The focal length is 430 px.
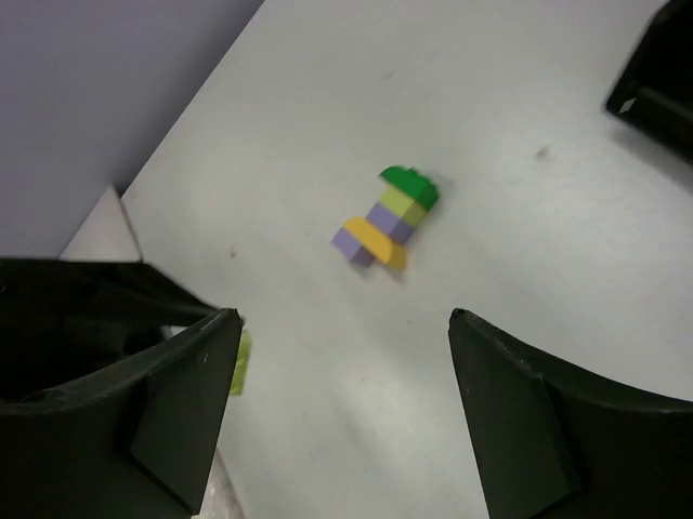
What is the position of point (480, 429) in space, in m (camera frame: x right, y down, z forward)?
(0.037, 0.046, 0.114)

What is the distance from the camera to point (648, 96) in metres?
0.273

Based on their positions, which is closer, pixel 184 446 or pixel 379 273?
pixel 184 446

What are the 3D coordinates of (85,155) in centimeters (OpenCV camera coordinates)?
(-41.3, -16.5, 67.7)

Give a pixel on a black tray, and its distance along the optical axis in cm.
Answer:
(664, 70), 28.5 cm

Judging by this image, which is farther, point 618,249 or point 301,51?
point 301,51

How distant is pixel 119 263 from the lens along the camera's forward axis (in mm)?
238

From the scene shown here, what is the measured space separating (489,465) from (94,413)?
9.1 cm

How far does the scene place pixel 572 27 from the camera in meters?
0.357

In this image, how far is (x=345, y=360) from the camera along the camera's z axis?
40.2 centimetres

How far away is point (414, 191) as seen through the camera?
1.205 ft

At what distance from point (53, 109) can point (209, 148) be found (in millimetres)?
239

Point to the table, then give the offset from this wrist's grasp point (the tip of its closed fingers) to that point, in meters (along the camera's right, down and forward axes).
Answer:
(325,97), offset (-0.020, -0.208, 0.348)

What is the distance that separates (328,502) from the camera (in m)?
0.378

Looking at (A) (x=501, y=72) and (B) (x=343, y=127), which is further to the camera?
(B) (x=343, y=127)

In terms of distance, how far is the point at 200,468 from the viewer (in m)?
0.112

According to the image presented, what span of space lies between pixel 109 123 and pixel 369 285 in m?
0.525

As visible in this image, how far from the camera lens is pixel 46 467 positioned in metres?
0.057

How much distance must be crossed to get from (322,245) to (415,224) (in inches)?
4.24
